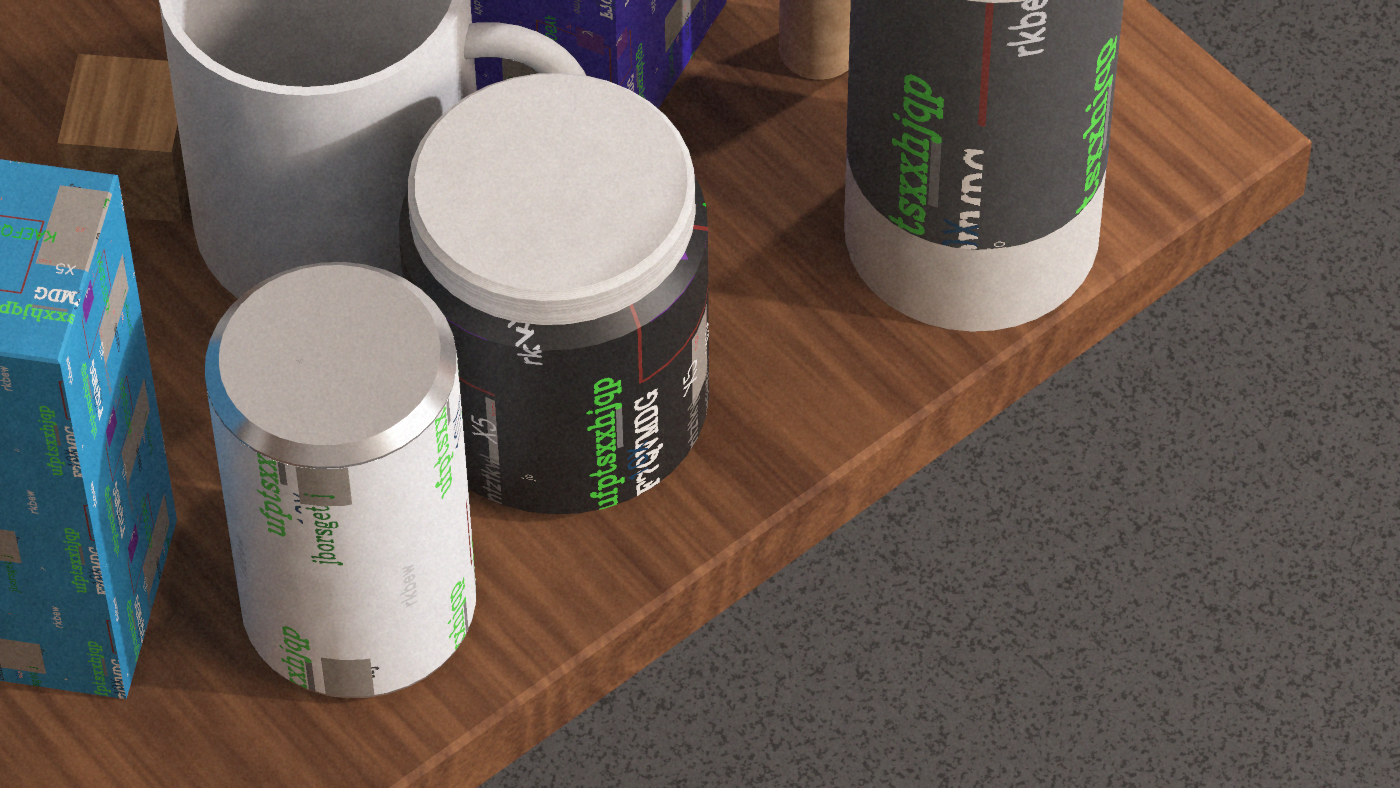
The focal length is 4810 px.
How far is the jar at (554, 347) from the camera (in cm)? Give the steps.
Actual span ≈ 12.7 cm
Endpoints: (551, 73), (557, 513)
Apparent span = √((557 - 551)² + (513 - 73)²) = 440 px
Distance = focal length × actual span / apparent span = 4810 × 12.7 / 440 = 138.8 cm
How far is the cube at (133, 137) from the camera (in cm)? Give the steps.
Actual span ≈ 3.5 cm
Endpoints: (60, 132), (179, 141)
Apparent span = √((179 - 60)² + (141 - 132)²) = 119 px
Distance = focal length × actual span / apparent span = 4810 × 3.5 / 119 = 141.5 cm
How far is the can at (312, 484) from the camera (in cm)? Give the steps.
Actual span ≈ 6.5 cm
Endpoints: (224, 498), (465, 461)
Apparent span = √((465 - 224)² + (498 - 461)²) = 244 px
Distance = focal length × actual span / apparent span = 4810 × 6.5 / 244 = 128.1 cm
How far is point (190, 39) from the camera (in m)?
1.336
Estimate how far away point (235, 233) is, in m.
1.390
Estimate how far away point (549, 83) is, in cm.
133.0
